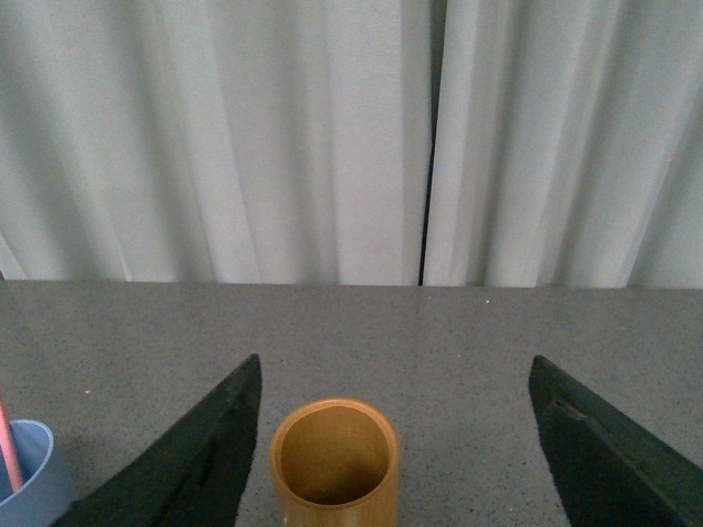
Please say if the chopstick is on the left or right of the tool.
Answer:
left
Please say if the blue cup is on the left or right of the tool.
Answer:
left
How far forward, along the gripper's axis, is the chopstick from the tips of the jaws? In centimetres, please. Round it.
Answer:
13
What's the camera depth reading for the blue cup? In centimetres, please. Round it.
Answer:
29
